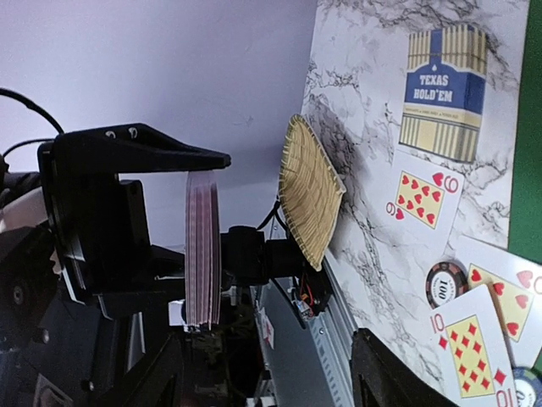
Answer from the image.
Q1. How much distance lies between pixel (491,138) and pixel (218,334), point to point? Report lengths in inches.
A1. around 134.2 in

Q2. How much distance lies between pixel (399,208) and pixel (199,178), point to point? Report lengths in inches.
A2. around 7.6 in

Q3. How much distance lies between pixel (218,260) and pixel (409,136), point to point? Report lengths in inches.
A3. around 6.7 in

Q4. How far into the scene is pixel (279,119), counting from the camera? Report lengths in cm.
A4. around 55.8 cm

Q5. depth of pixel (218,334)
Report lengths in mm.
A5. around 3092 mm

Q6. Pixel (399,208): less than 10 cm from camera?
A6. no

